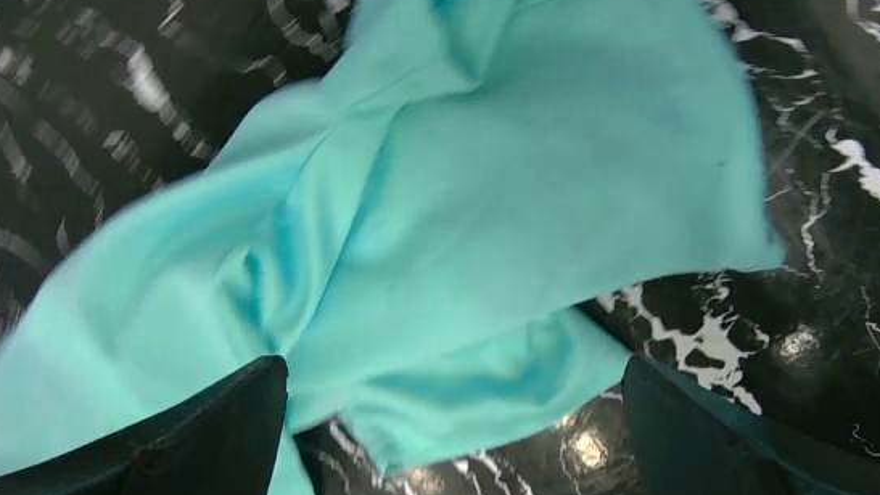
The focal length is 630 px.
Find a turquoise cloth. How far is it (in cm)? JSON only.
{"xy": [526, 140], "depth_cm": 23.9}
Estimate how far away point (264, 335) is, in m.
0.298
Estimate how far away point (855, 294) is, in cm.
26.4
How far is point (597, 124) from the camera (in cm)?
23.2
